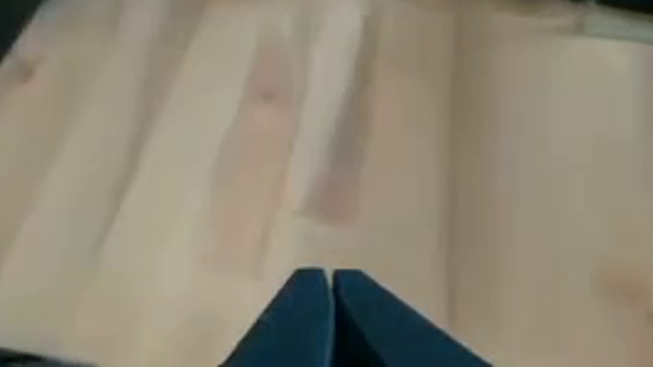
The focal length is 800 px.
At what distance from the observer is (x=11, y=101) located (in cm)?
48.8

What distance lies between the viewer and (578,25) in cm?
62.6

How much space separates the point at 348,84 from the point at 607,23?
229 millimetres

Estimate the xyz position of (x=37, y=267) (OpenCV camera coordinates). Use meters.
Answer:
(-0.151, 0.044, 0.406)

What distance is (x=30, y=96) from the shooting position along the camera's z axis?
0.494 m

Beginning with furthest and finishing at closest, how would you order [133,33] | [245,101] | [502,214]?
1. [133,33]
2. [245,101]
3. [502,214]

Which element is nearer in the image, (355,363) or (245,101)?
(355,363)

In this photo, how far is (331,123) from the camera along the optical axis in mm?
513

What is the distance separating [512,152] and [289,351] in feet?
1.493

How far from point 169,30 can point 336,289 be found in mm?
489

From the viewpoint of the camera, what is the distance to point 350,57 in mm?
564

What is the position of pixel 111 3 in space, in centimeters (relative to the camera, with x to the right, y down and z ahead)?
(-15.9, -13.2, 57.3)

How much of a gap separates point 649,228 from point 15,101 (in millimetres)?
395

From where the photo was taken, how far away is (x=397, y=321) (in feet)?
0.288

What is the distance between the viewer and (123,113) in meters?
0.495

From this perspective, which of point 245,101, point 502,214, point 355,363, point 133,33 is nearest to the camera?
point 355,363

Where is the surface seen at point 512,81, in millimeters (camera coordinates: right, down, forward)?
(129, -71, 567)

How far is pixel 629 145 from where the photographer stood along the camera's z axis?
1.752ft

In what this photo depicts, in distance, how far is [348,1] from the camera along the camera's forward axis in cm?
61.0

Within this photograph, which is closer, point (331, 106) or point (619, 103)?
point (331, 106)

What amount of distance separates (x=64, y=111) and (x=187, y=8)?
0.138 m

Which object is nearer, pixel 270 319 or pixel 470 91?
pixel 270 319

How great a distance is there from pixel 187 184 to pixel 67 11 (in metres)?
0.191
